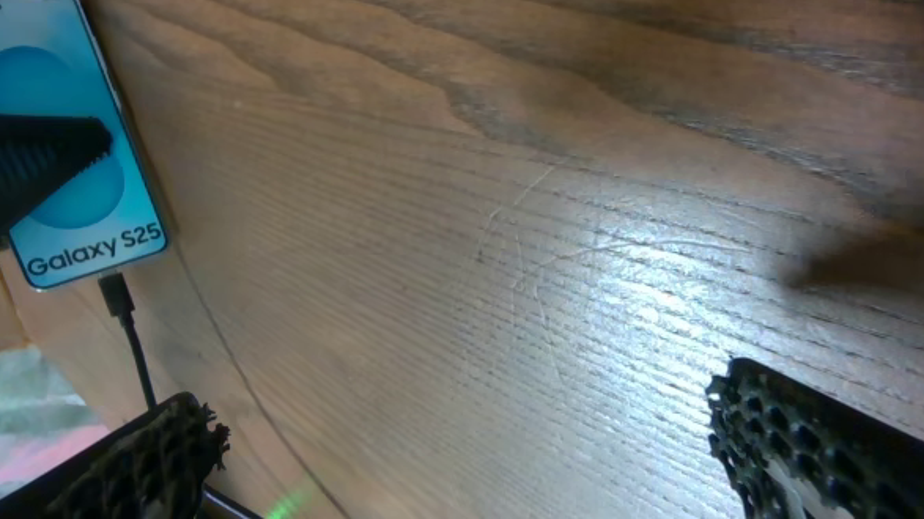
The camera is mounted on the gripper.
Viewed through the wrist-mounted camera, the phone is displaced vertically from the gripper's boresight by 0.044 meters up.
In the left-right direction, the phone is displaced from the claw by 0.209 meters left.
The forward distance from the fingertips along the approach axis to the phone is 0.190 meters.
